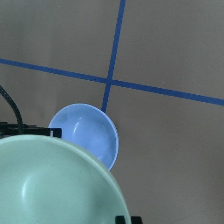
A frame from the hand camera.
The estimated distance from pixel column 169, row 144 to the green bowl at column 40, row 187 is 10 inches.
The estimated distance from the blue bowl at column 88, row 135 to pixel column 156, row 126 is 5 inches.
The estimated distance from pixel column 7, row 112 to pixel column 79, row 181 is 14 inches.
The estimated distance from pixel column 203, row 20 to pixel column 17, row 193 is 14 inches.
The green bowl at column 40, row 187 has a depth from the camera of 8 inches.
